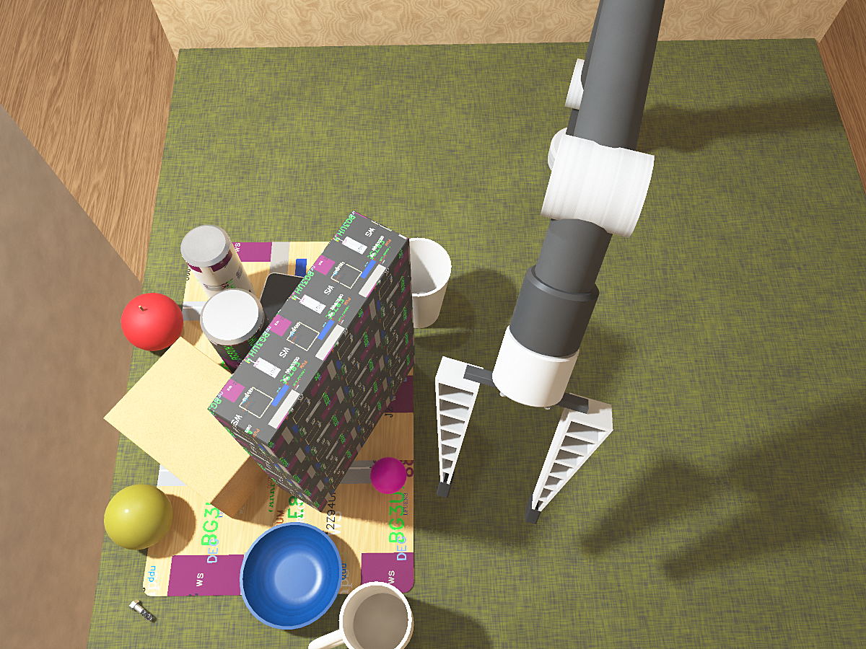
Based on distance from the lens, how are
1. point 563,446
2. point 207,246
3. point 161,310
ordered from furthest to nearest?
point 161,310 → point 207,246 → point 563,446

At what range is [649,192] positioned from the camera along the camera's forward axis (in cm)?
97.0

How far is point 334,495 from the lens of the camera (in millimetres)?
800

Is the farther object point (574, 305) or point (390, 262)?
point (390, 262)

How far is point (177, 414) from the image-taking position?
74.6 cm

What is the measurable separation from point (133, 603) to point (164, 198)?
0.507 metres

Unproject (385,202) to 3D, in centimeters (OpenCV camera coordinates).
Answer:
(-6.4, -16.2, 96.1)

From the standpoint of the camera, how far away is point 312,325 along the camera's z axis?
570 millimetres

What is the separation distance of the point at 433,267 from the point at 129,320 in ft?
1.153

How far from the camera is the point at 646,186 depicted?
17.71 inches

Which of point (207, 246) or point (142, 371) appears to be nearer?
point (207, 246)

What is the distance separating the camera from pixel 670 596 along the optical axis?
2.496ft

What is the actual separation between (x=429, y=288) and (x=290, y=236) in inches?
7.85

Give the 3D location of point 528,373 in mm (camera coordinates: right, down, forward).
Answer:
(69, 35, 523)

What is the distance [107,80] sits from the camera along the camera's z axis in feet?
7.381

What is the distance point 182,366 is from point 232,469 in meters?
0.128

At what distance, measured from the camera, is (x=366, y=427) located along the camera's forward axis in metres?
0.793
